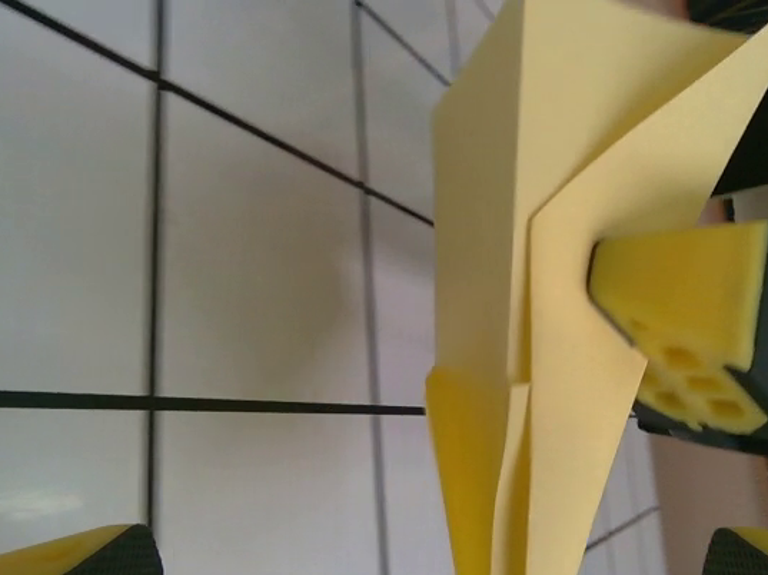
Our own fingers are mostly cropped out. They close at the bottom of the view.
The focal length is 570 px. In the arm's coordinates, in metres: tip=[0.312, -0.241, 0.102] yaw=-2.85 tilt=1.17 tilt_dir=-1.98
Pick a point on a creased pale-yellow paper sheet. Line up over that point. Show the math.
Creased pale-yellow paper sheet: pixel (592, 120)
Spot straight below the gripper: (119, 544)
Error right in the picture ≈ 0.025 m
Error up in the picture ≈ 0.093 m
Picture right, in the arm's axes = (cos(yaw), sin(yaw)) = (cos(-2.85), sin(-2.85)) = (-0.958, -0.287)
Picture up, in the arm's axes = (-sin(yaw), cos(yaw)) = (0.287, -0.958)
Move = error right * picture right + error up * picture up = 0.025 * (-0.958, -0.287) + 0.093 * (0.287, -0.958) = (0.003, -0.096) m
New position = tip + move = (0.312, -0.241) + (0.003, -0.096) = (0.315, -0.337) m
Length of the move = sqrt(0.003^2 + (-0.096)^2) = 0.096 m
Lined up already (within 0.02 m)? 0.096 >= 0.02, so no
